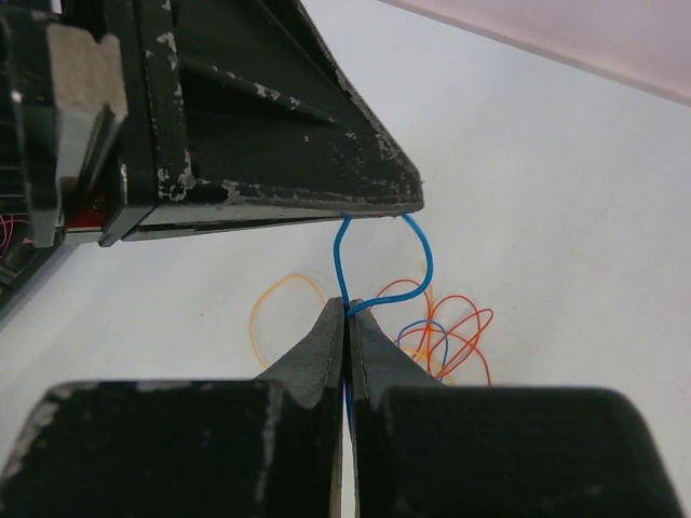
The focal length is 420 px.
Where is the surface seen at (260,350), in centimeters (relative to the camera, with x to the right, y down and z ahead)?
(-8.3, 8.1, 39.0)

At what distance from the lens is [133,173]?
0.210ft

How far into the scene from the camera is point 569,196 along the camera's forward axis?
42.6 centimetres

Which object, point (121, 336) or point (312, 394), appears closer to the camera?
point (312, 394)

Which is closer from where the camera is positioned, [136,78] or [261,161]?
[136,78]

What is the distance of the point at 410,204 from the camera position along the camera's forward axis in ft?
0.40

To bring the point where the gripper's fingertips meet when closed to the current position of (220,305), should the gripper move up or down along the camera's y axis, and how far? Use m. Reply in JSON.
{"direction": "down", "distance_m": 0.026}

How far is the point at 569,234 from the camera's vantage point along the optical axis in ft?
1.34

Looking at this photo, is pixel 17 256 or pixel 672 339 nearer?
pixel 672 339

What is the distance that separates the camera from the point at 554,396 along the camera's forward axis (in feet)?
0.11

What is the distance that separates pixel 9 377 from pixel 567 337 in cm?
52.3

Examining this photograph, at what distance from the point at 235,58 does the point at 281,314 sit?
329 mm

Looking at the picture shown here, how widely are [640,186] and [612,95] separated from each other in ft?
0.41

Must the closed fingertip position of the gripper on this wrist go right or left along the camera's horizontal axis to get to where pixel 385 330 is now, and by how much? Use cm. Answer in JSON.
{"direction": "right", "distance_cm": 3.4}

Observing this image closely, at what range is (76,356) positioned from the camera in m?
0.41

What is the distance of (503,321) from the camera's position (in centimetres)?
37.8

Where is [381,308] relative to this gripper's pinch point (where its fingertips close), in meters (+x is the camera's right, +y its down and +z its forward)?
(0.030, 0.026, 0.246)

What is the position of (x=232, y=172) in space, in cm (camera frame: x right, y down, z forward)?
(-2.4, -1.9, 8.7)

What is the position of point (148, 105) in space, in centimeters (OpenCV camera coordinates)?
(-3.2, -2.5, 6.6)

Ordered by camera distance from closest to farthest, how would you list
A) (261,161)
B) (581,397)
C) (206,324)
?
(581,397) → (261,161) → (206,324)

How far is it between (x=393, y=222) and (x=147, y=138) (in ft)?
1.24

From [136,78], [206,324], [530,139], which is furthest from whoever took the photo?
[530,139]

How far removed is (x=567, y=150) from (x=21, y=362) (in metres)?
0.60

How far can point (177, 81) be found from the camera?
6.9cm

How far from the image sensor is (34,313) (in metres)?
0.43

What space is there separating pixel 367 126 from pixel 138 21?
6.1 cm

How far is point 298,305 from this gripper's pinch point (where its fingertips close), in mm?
261
